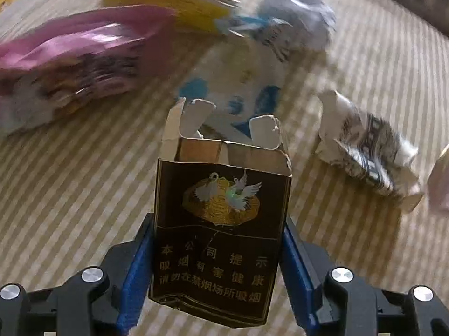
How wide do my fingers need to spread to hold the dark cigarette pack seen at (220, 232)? 1.9 inches
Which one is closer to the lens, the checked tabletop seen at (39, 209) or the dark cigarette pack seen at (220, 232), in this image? The dark cigarette pack
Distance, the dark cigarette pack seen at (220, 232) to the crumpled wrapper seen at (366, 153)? 5.1 inches
